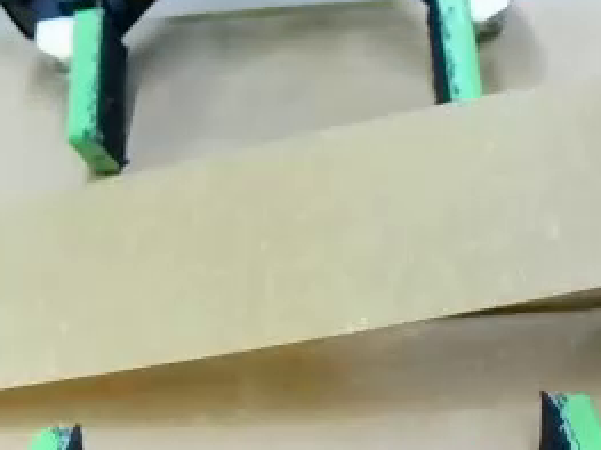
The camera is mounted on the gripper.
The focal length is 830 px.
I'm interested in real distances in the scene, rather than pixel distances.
How far would I have to move to get from the point at [110, 341] to the point at [300, 357] in a straight line? Roughly is fine.
The estimated distance from the point at [300, 357] to the point at [110, 341] is 4 cm.

closer one? the point at [309, 156] / the point at [341, 330]
Of the point at [309, 156] and the point at [341, 330], nearest the camera position is the point at [341, 330].

Please tell me the depth of the point at [547, 10] as seen from the camera. Roughly is fine.
The point at [547, 10] sits 25 cm from the camera.

Any idea how far the point at [382, 368] is from the point at [122, 85]? Roughly is fine.
The segment joining the point at [382, 368] and the point at [122, 85] has a length of 10 cm.

The point at [122, 85] is it farther from camera than the point at [382, 368]?
Yes.

Give me the range from the camera to the point at [300, 357]. Roughly is fine.
The point at [300, 357] is at a depth of 17 cm.

depth of the point at [110, 341]
Roughly is fine.
The z-distance from the camera to the point at [110, 341] is 16 cm.

